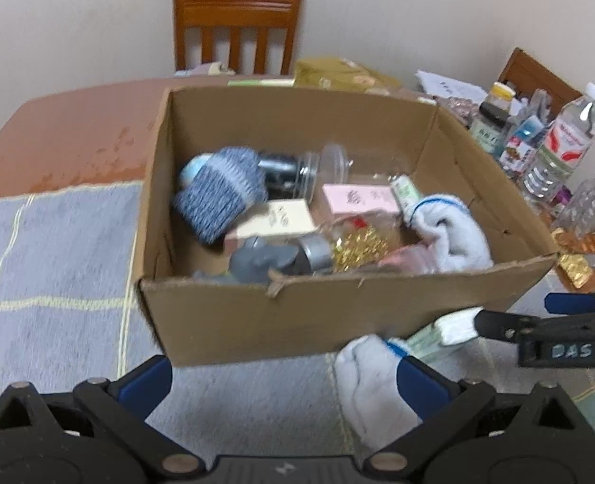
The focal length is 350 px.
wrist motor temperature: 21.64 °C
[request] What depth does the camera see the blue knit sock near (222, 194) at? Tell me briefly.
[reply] The camera is 264 mm from the blue knit sock near (222, 194).
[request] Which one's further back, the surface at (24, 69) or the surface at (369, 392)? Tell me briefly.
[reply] The more distant is the surface at (24, 69).
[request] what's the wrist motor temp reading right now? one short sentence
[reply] The wrist motor temperature is 21.64 °C.
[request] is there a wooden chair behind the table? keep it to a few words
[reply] yes, there is
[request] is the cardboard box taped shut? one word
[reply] No
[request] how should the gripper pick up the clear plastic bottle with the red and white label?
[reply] gently, without crushing it
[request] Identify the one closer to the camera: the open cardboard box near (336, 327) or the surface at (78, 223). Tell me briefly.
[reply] The open cardboard box near (336, 327), I think.
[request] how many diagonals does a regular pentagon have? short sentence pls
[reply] A regular pentagon has five diagonals.
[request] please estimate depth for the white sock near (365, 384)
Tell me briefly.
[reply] Estimated at 202 mm.
